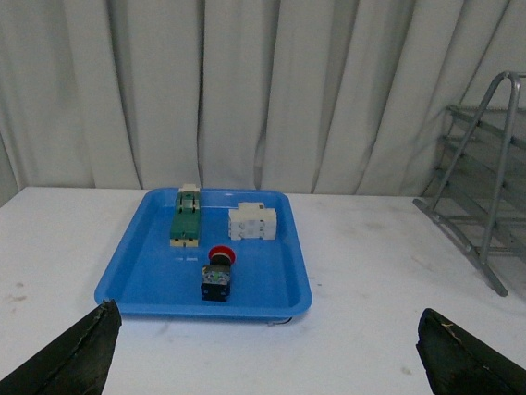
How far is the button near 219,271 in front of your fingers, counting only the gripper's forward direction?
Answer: About 0.308 m.
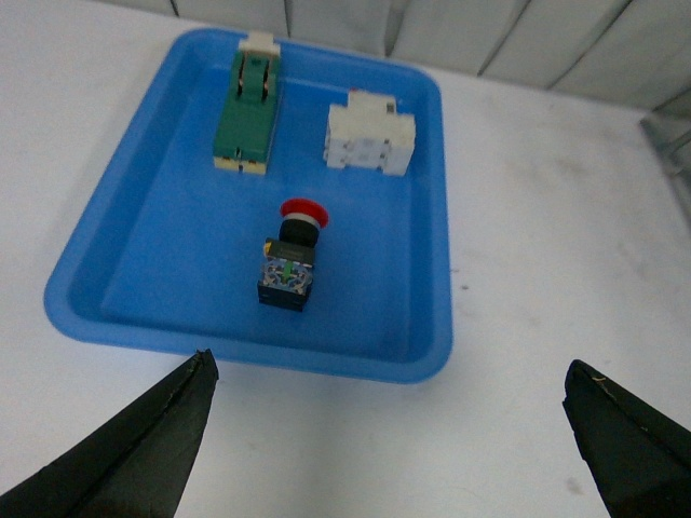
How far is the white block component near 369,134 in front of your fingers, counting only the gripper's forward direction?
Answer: About 0.298 m.
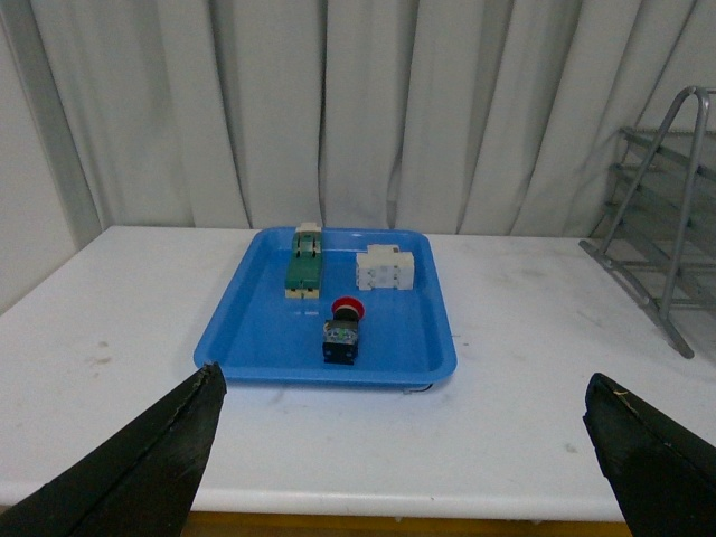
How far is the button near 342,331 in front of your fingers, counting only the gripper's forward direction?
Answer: About 0.304 m.
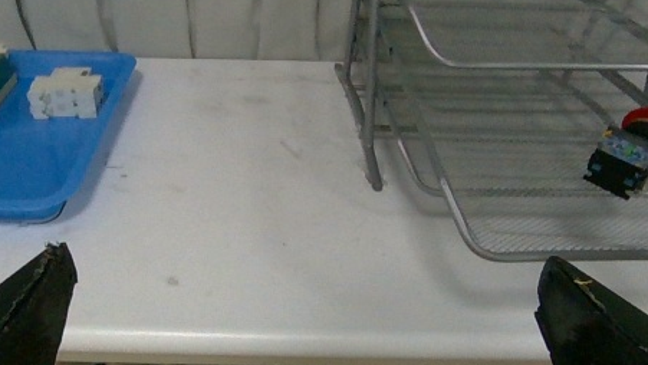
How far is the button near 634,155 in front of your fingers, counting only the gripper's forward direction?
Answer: About 0.254 m.
